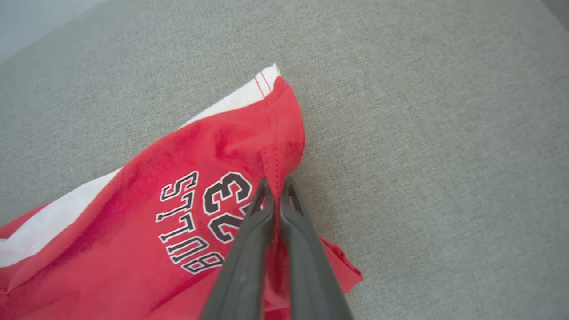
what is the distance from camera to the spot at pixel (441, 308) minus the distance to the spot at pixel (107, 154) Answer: -50 mm
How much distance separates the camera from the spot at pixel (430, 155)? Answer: 145 mm
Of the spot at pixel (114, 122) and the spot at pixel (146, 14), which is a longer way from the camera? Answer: the spot at pixel (146, 14)
